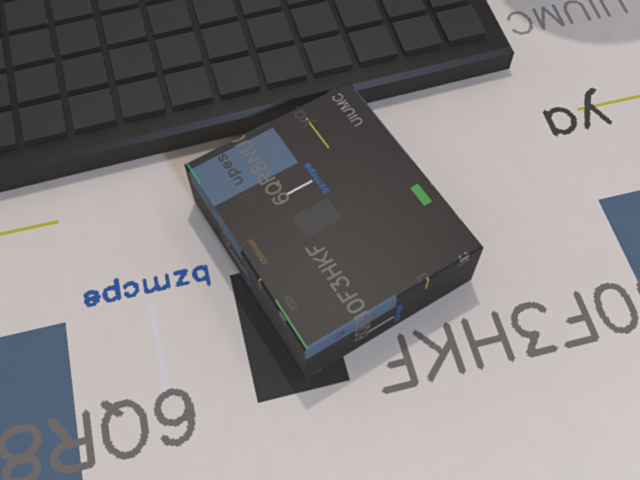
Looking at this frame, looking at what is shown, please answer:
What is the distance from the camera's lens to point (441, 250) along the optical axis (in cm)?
26.3

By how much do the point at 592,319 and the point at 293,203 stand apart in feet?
0.374

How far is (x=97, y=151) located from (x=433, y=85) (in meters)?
0.137

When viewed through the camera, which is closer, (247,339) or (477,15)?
(247,339)

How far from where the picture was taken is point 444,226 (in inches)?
10.51

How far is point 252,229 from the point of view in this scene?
267 mm

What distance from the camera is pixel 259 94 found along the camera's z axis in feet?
1.018

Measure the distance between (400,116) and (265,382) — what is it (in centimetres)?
12.4

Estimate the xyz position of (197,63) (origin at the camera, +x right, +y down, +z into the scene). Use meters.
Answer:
(-0.049, -0.071, 0.315)

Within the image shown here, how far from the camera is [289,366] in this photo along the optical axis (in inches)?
10.74

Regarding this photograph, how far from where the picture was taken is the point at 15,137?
299 mm

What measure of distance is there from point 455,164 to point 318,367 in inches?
3.98

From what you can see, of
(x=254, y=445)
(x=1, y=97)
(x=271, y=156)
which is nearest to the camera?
(x=254, y=445)

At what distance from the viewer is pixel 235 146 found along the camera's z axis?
0.283 metres

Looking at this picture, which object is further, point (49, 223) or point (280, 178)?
point (49, 223)

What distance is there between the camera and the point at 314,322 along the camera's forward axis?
0.251 meters

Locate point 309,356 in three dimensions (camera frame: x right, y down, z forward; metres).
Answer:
(-0.003, 0.037, 0.252)

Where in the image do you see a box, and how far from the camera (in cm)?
[332, 226], 26.7 cm
